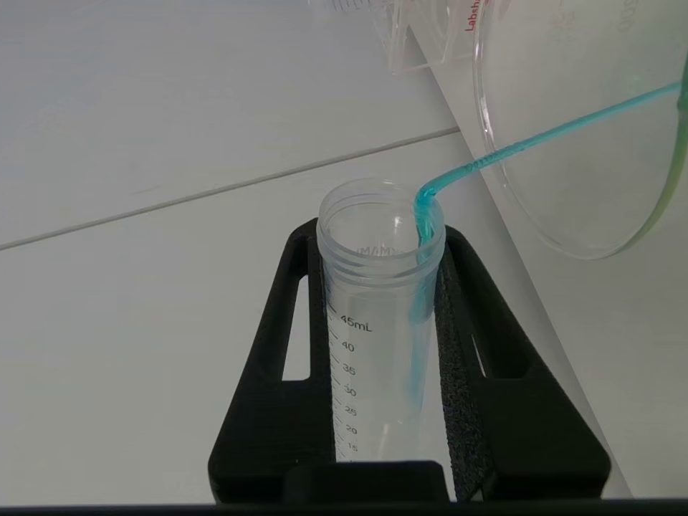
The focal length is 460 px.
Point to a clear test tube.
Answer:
(383, 316)

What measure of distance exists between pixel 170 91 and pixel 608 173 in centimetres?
37.6

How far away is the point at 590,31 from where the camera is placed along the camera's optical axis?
236mm

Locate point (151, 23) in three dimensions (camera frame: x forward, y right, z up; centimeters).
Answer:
(46.1, -19.5, 23.7)

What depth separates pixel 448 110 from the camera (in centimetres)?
44.1

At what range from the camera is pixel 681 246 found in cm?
23.0

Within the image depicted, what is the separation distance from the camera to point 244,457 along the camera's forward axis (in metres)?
0.07

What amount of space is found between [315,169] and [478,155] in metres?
0.14

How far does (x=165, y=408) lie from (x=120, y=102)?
0.28 m

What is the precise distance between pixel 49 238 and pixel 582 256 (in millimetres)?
416

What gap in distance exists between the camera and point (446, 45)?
314mm

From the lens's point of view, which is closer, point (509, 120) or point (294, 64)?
point (509, 120)

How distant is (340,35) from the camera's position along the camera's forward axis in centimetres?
46.9

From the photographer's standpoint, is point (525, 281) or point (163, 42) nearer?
point (525, 281)

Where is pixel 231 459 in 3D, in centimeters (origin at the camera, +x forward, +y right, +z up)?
(6.6, -1.6, -2.9)

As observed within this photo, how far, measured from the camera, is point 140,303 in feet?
1.21

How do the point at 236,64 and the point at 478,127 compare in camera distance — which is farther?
the point at 236,64

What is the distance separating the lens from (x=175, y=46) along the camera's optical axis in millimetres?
453
